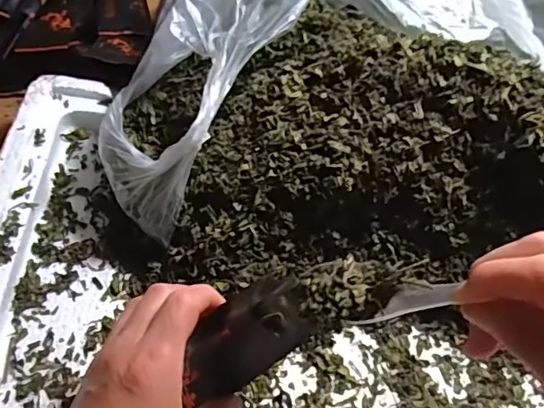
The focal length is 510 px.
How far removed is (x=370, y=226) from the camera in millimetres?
396

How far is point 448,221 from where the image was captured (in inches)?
15.77

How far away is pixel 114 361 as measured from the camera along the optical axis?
24.2 cm

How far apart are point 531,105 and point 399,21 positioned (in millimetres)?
115

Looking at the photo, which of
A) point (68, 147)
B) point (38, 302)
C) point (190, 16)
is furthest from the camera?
point (68, 147)

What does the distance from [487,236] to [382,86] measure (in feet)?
0.44

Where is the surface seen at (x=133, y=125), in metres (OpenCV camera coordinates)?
(-0.108, -0.061, 0.389)

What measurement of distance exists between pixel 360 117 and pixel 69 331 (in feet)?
0.85

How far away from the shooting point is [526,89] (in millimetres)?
394

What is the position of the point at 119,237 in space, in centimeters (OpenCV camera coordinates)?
(-12.2, 2.7, 39.2)

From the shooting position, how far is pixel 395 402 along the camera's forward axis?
0.37m

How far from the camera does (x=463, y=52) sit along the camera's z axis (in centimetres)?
39.4

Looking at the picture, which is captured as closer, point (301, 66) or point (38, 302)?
point (38, 302)

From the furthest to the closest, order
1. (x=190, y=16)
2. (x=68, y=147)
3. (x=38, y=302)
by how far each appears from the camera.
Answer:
(x=68, y=147) → (x=190, y=16) → (x=38, y=302)

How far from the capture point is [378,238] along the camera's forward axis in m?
0.40

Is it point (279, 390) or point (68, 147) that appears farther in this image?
point (68, 147)

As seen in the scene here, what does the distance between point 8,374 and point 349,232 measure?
10.35 inches

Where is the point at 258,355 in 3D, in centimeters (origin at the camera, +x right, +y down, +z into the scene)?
(-0.8, 8.1, 26.9)

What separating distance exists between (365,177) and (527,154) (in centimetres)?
11.0

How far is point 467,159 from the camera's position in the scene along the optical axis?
0.40 meters

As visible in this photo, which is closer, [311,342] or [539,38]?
[311,342]

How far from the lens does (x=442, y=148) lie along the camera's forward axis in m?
0.39

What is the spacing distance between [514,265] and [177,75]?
0.29m
